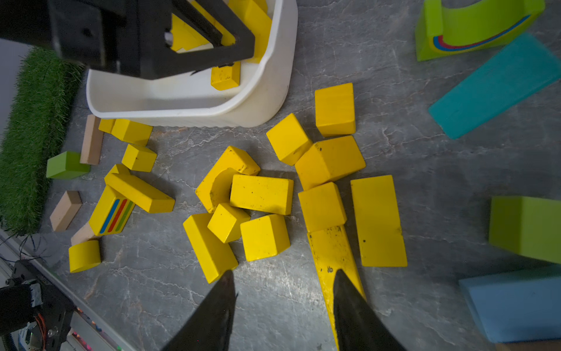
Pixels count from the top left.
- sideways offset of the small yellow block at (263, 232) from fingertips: 1.6 cm to the left
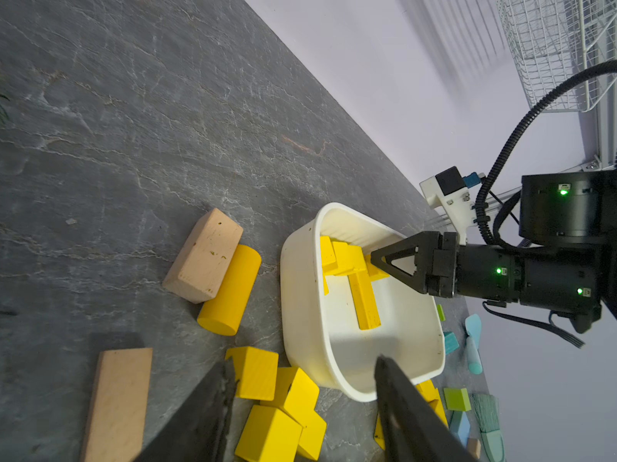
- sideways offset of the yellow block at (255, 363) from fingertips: 3.0 cm to the left
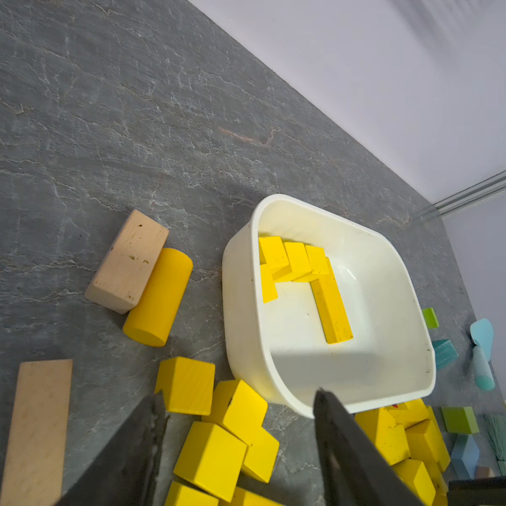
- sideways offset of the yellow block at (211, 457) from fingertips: 1.3 cm to the left
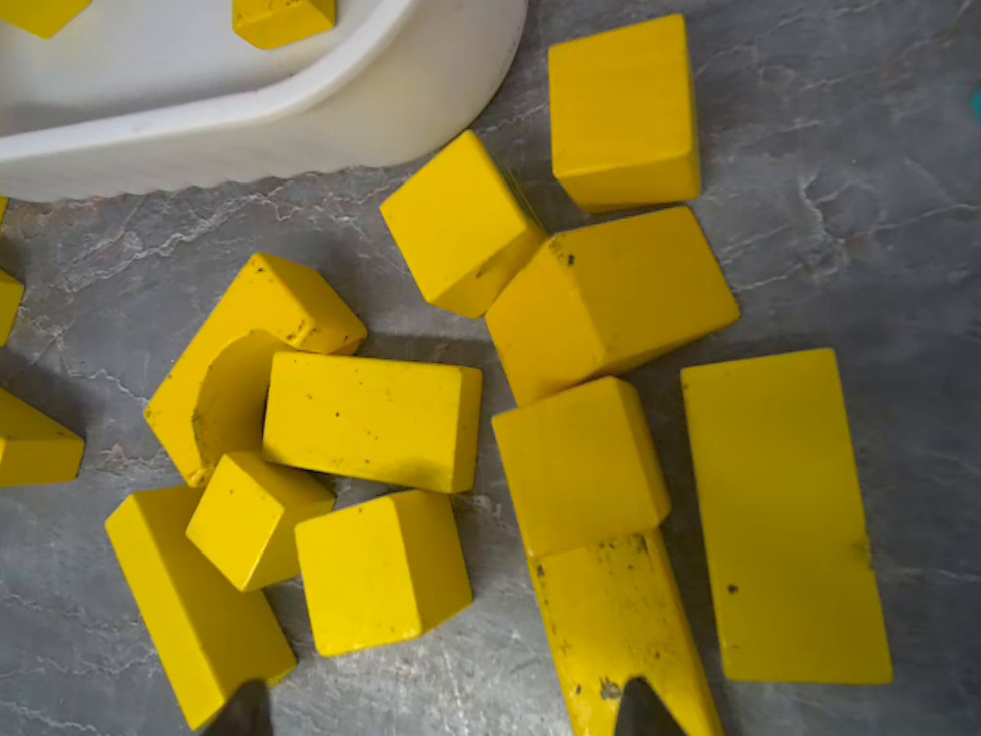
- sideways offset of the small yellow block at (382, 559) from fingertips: 1.4 cm to the left
